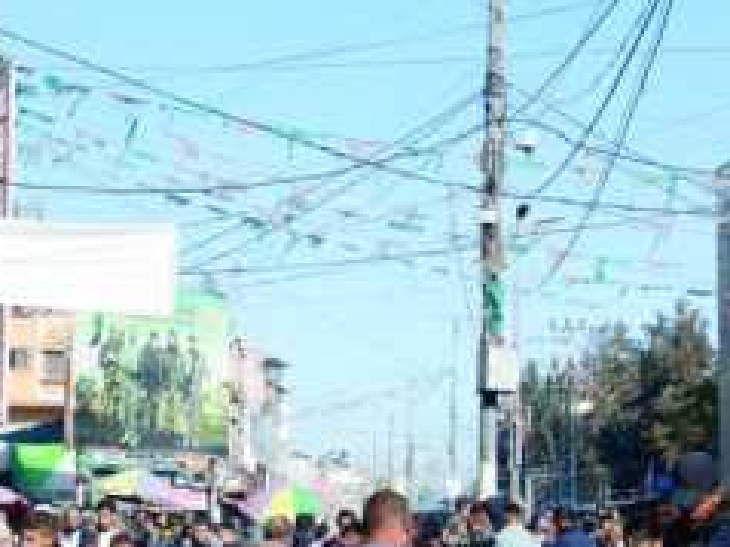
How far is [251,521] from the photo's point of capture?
31.0m

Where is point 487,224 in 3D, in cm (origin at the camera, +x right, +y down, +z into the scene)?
(145, -58, 2389)

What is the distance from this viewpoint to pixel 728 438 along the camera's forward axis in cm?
7396

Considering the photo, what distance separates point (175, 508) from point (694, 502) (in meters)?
41.8

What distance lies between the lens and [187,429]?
71.2 m

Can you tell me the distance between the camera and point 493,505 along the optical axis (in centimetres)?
2248

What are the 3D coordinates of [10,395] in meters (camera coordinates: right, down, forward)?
(-12.95, 4.46, 72.53)

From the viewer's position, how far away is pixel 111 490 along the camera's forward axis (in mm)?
41379

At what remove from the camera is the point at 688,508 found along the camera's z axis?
8.13 meters

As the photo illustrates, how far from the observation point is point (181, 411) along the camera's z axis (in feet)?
233

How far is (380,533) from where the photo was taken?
789cm

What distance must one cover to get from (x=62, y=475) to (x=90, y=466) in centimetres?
748

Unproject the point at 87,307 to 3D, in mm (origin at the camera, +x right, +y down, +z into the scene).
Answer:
(-4214, 510, 30190)

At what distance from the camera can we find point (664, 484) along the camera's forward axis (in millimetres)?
8998

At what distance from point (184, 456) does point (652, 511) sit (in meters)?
60.9
